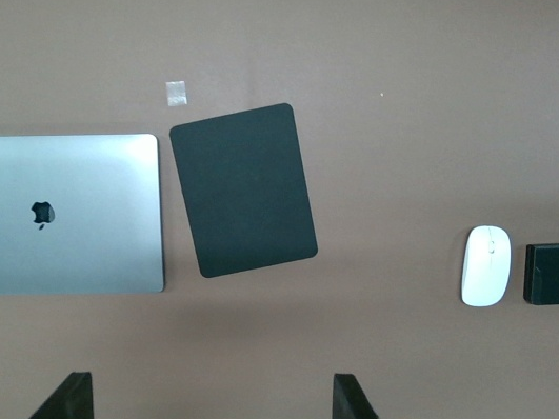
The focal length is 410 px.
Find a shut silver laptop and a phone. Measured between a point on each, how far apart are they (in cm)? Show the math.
Shut silver laptop: pixel (47, 214), depth ≈ 53.5 cm
Phone: pixel (551, 273), depth ≈ 55.8 cm
Gap across the image ≈ 68.7 cm
Depth gap = 55.8 - 53.5 = 2.3 cm
Straight-line distance = √(gap across the image² + depth gap²) = √(68.7² + 2.3²) = 68.7 cm
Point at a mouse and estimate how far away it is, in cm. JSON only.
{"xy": [485, 267], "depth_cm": 54.2}
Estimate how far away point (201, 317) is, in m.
0.569
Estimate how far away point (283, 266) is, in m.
0.559
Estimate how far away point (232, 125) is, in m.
0.529
